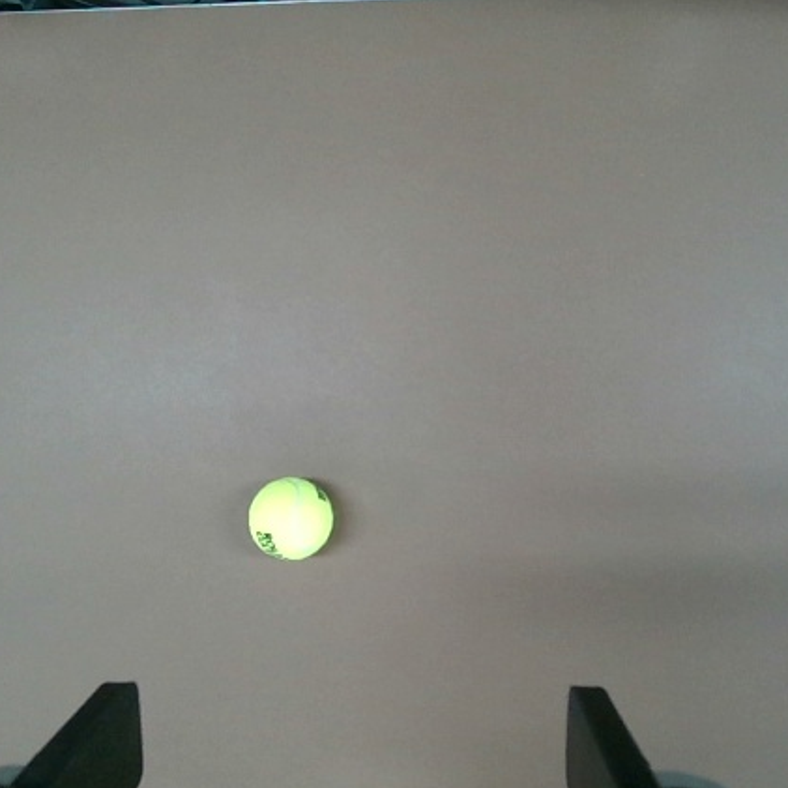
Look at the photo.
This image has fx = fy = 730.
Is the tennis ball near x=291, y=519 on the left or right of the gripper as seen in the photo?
Left

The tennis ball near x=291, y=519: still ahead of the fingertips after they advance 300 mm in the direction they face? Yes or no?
Yes

